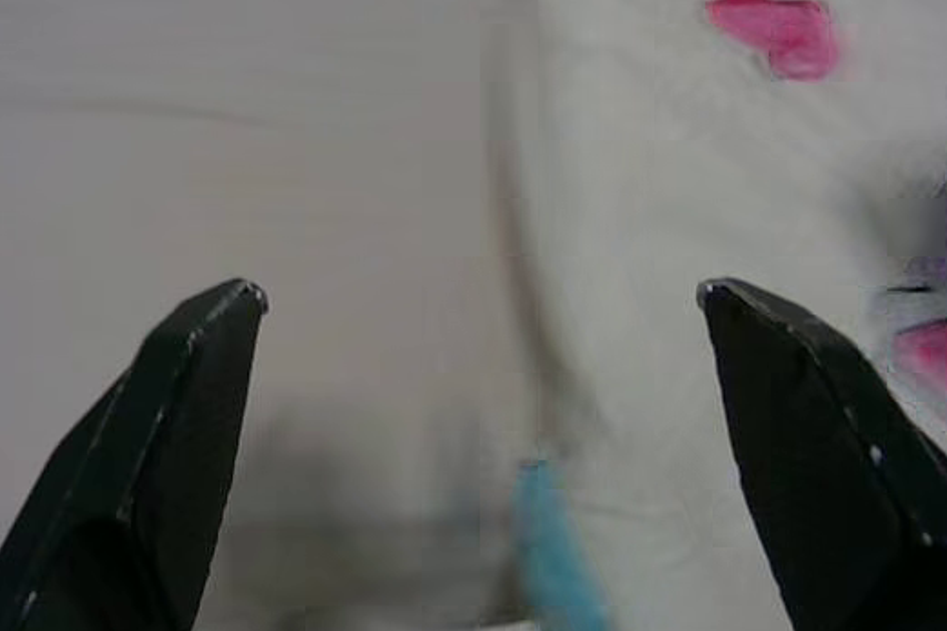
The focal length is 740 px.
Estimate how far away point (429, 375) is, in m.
0.317
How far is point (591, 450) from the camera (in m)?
0.266
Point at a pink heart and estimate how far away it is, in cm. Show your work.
Pixel: (791, 31)
Edge pixels: (723, 32), (835, 42)
Apparent size = sqrt((835 - 723)**2 + (42 - 32)**2) = 112 px
True size ~ 5.9 cm
Distance = focal length * true size / apparent size = 740 * 5.9 / 112 = 39.0 cm
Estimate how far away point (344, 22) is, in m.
0.433
